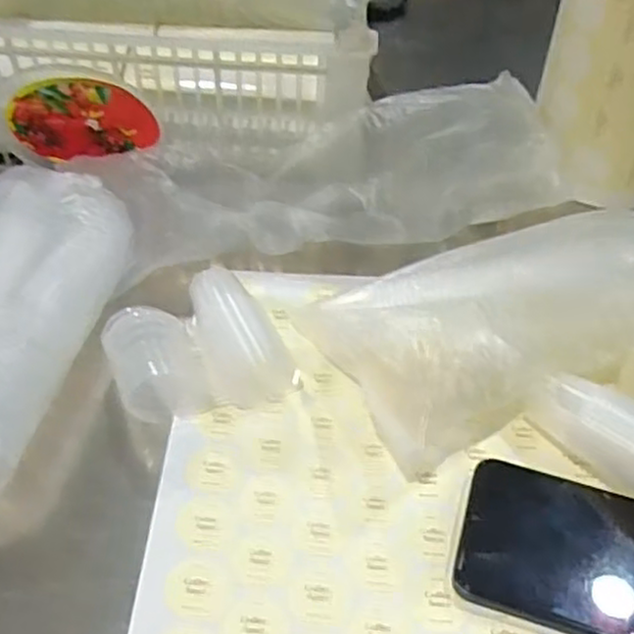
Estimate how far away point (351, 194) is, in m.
0.433
